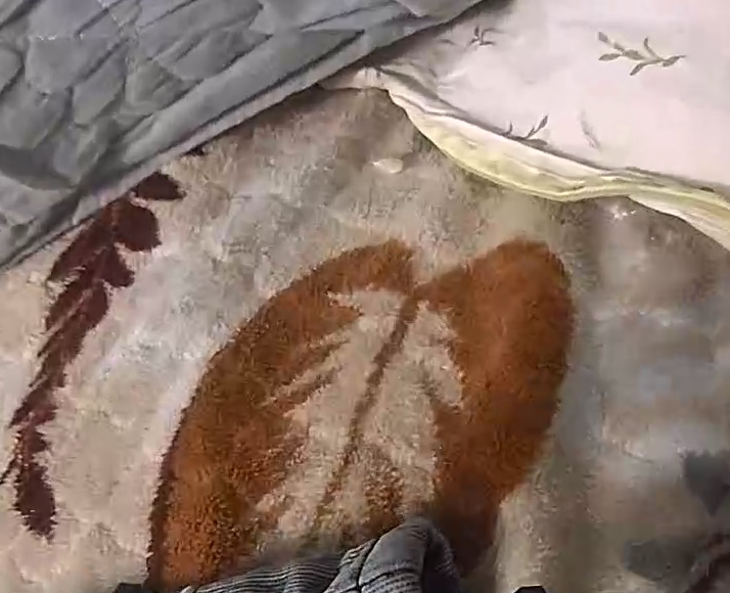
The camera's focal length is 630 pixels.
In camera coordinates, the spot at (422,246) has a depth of 19.4 cm.
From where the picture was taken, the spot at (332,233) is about 20.6 cm away.
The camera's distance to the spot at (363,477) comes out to 15.9 cm.
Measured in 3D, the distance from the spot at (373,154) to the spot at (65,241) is 13.0 cm.
